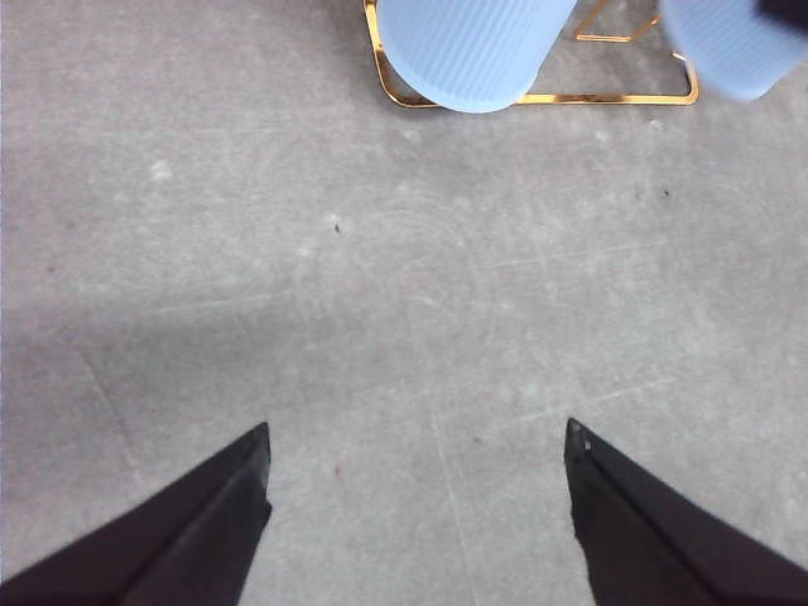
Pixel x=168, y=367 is 0.0 cm above the table.
